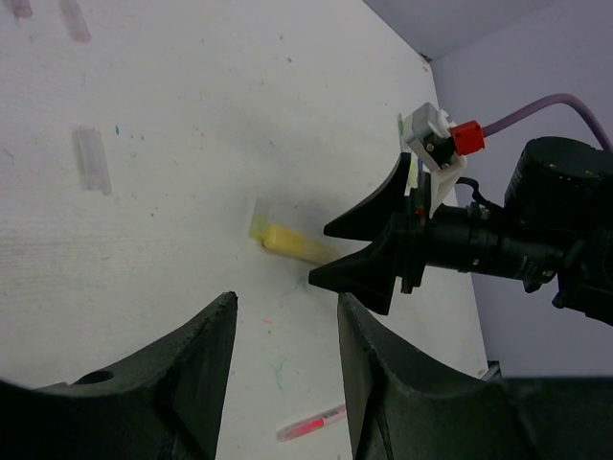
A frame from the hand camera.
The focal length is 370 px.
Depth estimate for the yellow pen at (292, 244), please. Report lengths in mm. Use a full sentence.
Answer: Relative to the camera, the yellow pen at (292, 244) sits at a depth of 359 millimeters.
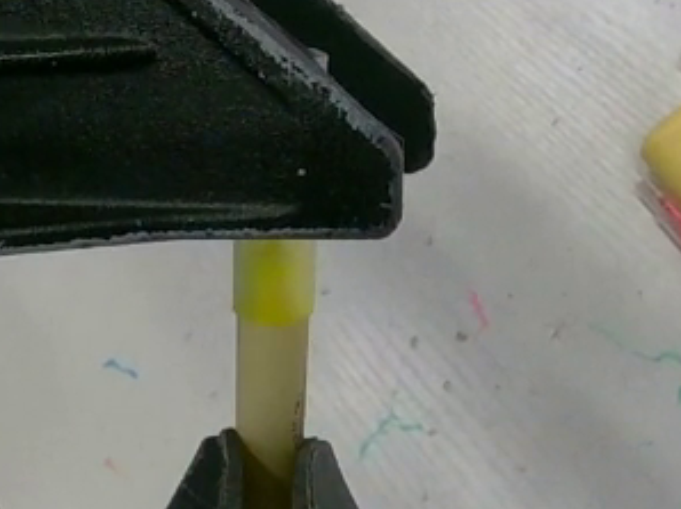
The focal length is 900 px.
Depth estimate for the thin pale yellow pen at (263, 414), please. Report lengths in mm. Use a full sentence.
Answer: Relative to the camera, the thin pale yellow pen at (263, 414) sits at a depth of 136 millimeters.
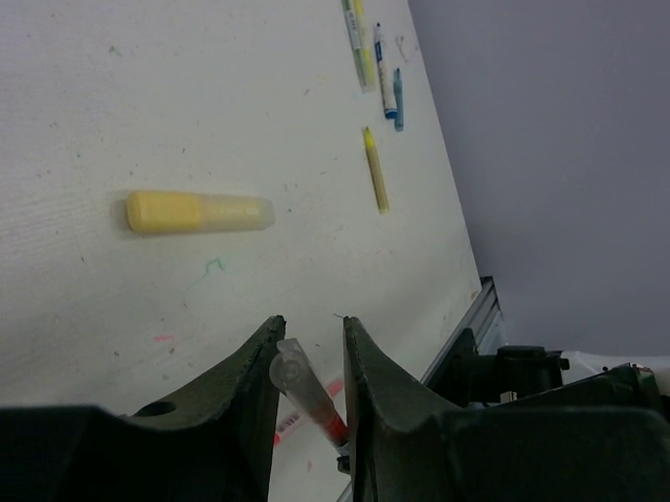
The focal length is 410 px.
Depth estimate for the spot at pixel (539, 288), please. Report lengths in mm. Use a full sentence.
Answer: Relative to the camera, the spot at pixel (539, 288) sits at a depth of 764 millimeters.
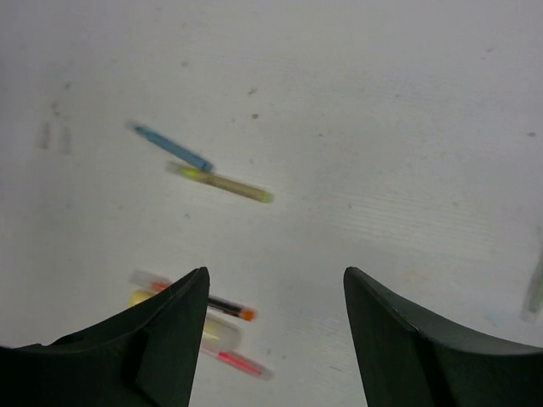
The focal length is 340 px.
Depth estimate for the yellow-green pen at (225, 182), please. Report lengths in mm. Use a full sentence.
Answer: Relative to the camera, the yellow-green pen at (225, 182) sits at a depth of 338 millimeters.
